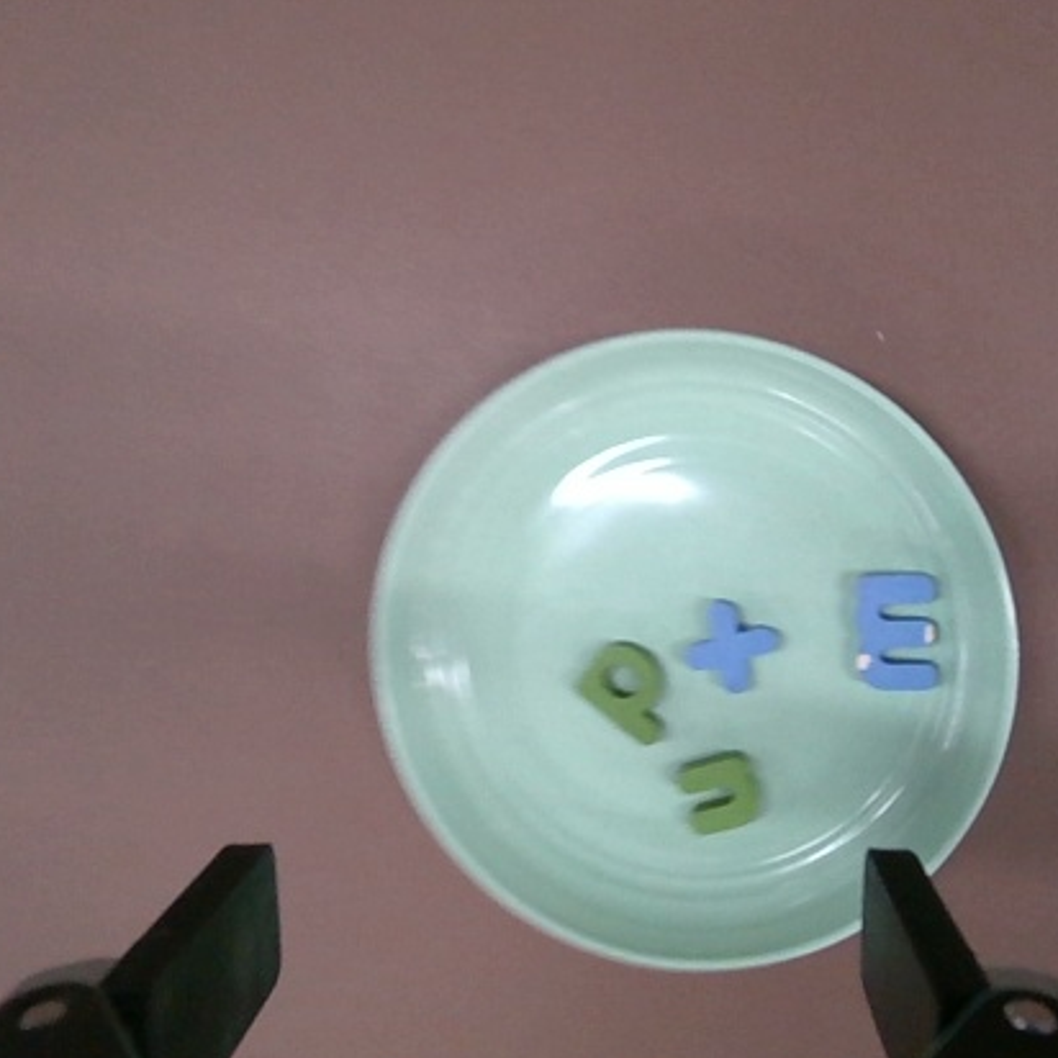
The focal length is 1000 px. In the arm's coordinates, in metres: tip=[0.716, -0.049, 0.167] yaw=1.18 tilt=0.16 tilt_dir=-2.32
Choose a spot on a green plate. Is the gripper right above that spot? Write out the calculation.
Green plate: pixel (694, 633)
Where the gripper would land: (680, 699)
Offset right in the image ≈ 0.005 m
Offset up in the image ≈ 0.022 m
Image right, in the arm's axes = (cos(yaw), sin(yaw)) = (cos(1.18), sin(1.18)) = (0.381, 0.925)
Image up, in the arm's axes = (-sin(yaw), cos(yaw)) = (-0.925, 0.381)
Move = offset right × image right + offset up × image up = 0.005 × (0.381, 0.925) + 0.022 × (-0.925, 0.381) = (-0.018, 0.013) m
Target = tip + move = (0.716, -0.049) + (-0.018, 0.013) = (0.698, -0.036) m
Length of the move = √((-0.018)² + 0.013²) = 0.022 m
Lined up (within 0.02 m)? 0.022 ≥ 0.02, so no
